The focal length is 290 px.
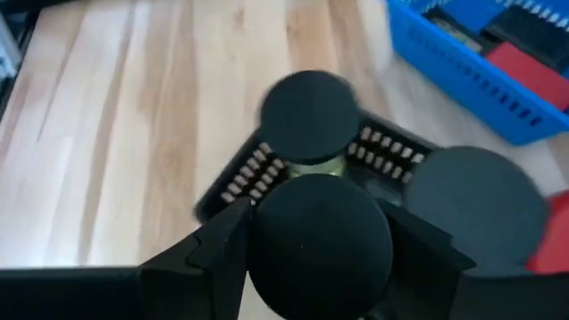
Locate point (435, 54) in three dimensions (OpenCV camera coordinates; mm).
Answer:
(108, -76, 207)

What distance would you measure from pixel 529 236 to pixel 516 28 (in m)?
0.201

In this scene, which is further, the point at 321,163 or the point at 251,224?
the point at 321,163

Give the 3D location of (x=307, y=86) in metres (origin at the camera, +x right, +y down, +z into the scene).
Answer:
(0.011, -0.035, 0.137)

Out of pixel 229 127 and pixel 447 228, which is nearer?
pixel 447 228

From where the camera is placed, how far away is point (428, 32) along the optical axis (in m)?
0.196

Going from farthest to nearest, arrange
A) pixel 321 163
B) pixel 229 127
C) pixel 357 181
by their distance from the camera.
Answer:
pixel 229 127 → pixel 357 181 → pixel 321 163

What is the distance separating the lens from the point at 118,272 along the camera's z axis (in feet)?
0.119

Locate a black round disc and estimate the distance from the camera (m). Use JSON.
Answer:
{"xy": [316, 232], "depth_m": 0.088}

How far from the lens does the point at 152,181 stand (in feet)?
0.826

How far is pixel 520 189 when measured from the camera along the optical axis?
100 mm

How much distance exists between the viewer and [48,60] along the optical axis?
0.346 m

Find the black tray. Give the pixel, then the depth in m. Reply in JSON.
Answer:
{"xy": [232, 181], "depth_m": 0.183}

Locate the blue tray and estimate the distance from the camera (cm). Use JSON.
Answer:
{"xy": [464, 71], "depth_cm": 19.4}

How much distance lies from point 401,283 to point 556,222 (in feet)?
0.460

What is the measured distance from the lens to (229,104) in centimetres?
26.8

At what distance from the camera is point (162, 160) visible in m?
0.259

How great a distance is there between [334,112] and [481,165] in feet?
0.197

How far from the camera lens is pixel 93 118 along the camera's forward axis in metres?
0.295

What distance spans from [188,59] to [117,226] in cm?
17.5

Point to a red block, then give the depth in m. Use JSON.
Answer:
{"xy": [526, 65], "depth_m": 0.205}
